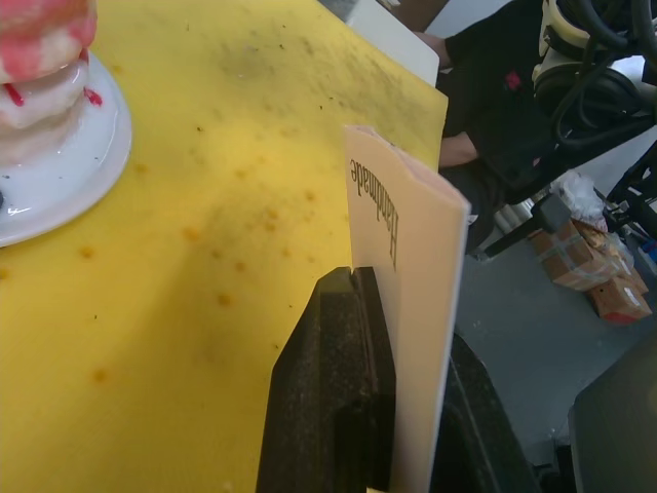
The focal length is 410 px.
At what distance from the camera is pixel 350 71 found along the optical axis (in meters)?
0.336

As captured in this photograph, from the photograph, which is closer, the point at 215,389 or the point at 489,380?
the point at 489,380

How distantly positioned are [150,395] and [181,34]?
0.202 meters

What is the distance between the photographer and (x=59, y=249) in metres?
0.127

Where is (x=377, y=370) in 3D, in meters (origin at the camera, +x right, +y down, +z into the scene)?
(0.008, 0.019, 0.061)

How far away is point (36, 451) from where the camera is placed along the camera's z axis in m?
0.098

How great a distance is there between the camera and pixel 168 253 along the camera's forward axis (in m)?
0.148

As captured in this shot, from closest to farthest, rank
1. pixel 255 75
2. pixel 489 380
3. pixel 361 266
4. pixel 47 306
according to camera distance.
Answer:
pixel 489 380 → pixel 361 266 → pixel 47 306 → pixel 255 75

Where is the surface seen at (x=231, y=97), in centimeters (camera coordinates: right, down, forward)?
(-5.3, -8.3, 22.3)

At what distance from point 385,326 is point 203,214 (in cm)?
12.0

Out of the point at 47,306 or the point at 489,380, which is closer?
the point at 489,380

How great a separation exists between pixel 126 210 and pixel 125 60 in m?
0.090

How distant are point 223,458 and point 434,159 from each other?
10.97 inches

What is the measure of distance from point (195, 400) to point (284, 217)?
3.75 inches

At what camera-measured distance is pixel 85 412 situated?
0.353 feet

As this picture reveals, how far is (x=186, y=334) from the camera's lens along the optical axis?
135 millimetres

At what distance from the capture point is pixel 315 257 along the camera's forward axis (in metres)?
0.192

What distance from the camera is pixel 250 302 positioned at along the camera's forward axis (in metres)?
0.157

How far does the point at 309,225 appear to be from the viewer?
0.201 meters

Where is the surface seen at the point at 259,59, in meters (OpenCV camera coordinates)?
(-0.044, -0.123, 0.264)

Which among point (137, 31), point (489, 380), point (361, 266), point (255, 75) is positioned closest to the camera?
point (489, 380)

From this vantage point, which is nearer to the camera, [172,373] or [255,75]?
[172,373]
